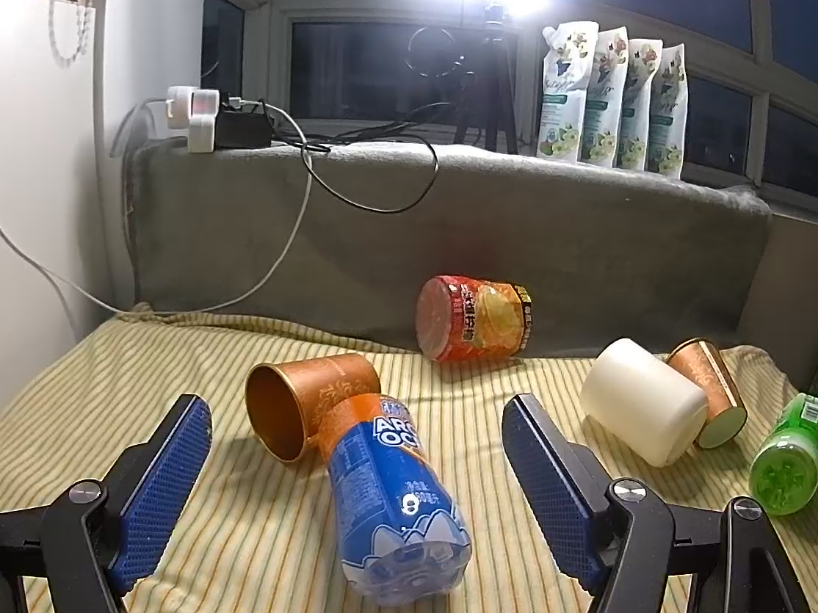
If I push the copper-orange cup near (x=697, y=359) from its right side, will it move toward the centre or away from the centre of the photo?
toward the centre
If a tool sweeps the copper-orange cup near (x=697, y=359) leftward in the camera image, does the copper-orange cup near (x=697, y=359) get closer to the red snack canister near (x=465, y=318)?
yes
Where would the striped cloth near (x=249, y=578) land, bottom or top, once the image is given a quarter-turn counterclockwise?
bottom
